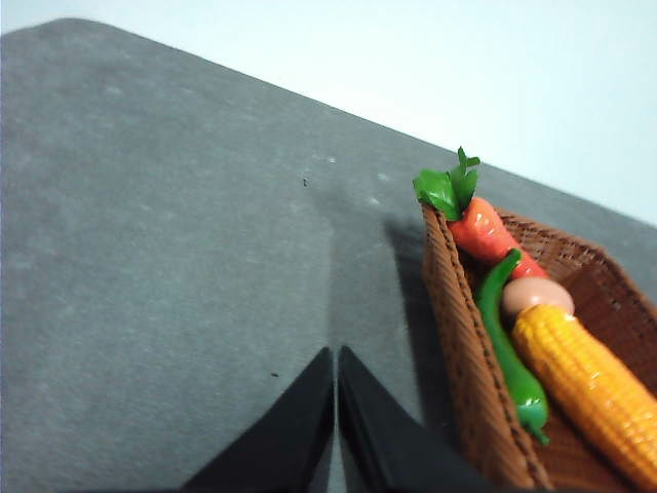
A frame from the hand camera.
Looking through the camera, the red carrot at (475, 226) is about 38.3 centimetres away.
